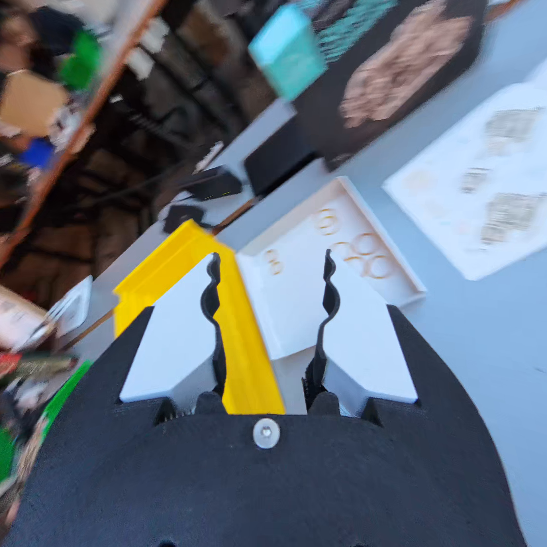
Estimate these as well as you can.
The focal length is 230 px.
[request] Figure out whether the spot at pixel (x=541, y=335) or the dark box located at (x=399, y=89) is nearer the camera.
[reply] Going with the spot at pixel (x=541, y=335).
[request] Depth to the teal box located at (x=288, y=50), please.
[reply] 18.8 cm, roughly.
[request] Camera-to-white tray located at (x=296, y=291) range?
[reply] Its depth is about 32.5 cm.
[request] Compute the depth of the spot at pixel (x=204, y=253) in camera coordinates.
[reply] Depth: 31.9 cm.
[request] What is the depth value of the spot at pixel (x=363, y=322)?
[reply] Its depth is about 8.3 cm.
